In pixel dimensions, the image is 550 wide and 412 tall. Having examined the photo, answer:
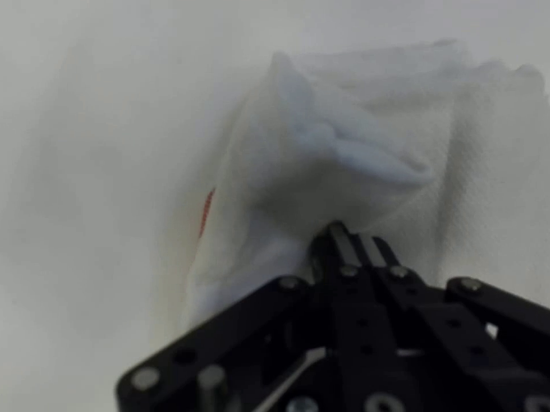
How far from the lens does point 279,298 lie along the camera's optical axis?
0.11 meters

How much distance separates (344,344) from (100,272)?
148mm

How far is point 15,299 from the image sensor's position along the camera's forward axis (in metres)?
0.21

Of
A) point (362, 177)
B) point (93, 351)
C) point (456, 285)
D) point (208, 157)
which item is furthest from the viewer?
point (93, 351)

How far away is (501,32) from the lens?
15.8cm

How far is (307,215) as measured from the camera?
0.551 feet

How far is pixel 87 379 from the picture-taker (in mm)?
218

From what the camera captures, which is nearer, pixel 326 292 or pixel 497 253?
pixel 326 292

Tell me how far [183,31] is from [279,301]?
0.385 ft

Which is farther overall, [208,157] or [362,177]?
[208,157]

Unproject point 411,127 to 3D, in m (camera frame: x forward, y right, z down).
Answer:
(0.163, 0.053, -0.031)

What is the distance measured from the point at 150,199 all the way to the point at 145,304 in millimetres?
54

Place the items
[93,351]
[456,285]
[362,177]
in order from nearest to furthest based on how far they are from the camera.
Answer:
1. [456,285]
2. [362,177]
3. [93,351]

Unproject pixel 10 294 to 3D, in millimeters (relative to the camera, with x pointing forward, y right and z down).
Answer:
(209, -132, 44)

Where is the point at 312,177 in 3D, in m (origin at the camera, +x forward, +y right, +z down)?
(0.158, 0.014, -0.011)

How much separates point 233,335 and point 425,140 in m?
0.11

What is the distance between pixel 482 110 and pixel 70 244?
7.39 inches

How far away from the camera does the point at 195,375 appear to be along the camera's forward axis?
8.6cm

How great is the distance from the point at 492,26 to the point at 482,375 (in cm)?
13.3

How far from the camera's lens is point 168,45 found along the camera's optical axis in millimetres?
170

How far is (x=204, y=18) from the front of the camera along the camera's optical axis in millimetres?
167

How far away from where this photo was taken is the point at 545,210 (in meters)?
0.17

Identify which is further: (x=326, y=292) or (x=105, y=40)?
(x=105, y=40)
